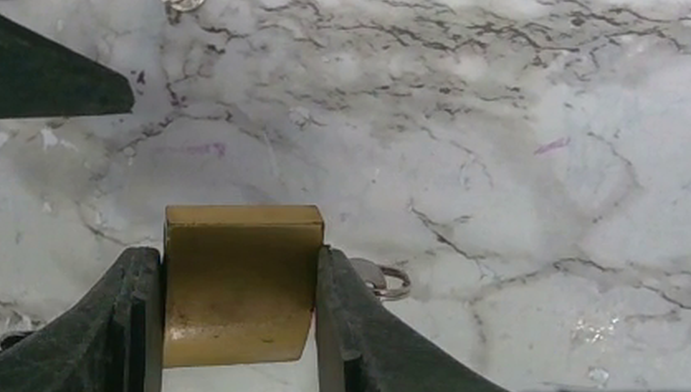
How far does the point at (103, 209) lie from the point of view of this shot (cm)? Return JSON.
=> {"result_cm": 26.9}
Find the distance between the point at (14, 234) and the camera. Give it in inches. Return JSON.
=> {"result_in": 11.0}
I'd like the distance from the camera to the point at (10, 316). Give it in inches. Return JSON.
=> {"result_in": 11.2}
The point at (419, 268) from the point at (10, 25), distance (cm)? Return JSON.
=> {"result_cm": 15.0}
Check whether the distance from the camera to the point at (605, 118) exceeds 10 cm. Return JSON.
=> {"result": true}
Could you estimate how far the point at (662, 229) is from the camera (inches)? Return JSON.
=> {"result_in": 9.2}
